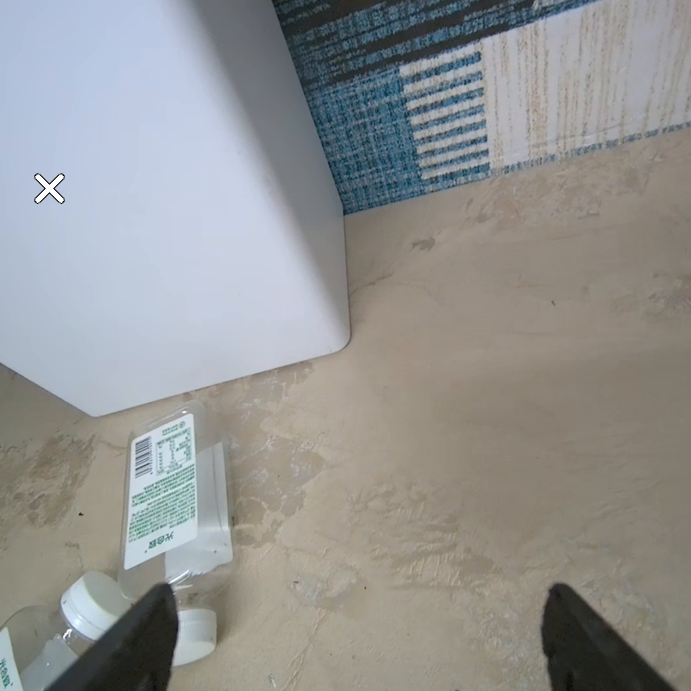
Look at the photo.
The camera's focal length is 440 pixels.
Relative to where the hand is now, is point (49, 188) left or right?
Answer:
Left, judging by the image.
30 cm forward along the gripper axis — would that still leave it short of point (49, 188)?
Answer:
no
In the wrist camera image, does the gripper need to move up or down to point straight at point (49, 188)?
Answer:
It has to go up to point at point (49, 188).
